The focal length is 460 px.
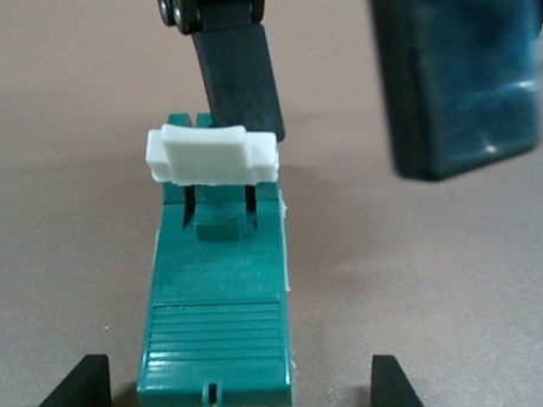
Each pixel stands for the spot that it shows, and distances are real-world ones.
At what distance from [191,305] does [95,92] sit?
0.596ft

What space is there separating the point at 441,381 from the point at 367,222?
7.2cm

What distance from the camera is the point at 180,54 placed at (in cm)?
29.6

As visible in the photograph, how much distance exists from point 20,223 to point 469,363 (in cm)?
19.3

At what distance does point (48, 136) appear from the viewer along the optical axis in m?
0.244

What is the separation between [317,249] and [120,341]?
3.31 inches

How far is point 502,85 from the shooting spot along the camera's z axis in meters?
0.092

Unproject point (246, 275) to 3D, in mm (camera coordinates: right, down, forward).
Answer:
(-8, 23, 146)

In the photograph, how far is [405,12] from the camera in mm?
85

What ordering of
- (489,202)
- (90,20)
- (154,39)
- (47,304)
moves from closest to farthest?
(47,304) < (489,202) < (154,39) < (90,20)

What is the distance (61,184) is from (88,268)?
0.055 meters

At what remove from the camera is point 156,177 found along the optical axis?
0.148 metres

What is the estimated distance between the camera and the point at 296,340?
6.36 inches

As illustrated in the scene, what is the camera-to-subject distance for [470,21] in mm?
86

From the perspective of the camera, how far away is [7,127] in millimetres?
250

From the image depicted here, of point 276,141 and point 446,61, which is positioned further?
point 276,141

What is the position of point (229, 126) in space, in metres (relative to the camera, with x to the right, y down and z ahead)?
(-0.014, -0.025, 0.148)

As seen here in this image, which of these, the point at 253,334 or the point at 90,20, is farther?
the point at 90,20

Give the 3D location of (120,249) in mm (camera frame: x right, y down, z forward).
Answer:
(-64, 19, 192)

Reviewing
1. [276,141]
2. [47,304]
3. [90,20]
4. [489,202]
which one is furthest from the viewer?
[90,20]

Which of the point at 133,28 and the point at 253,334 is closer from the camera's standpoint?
the point at 253,334

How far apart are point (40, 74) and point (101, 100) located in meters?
0.056

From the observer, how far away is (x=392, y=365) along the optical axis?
5.54 inches
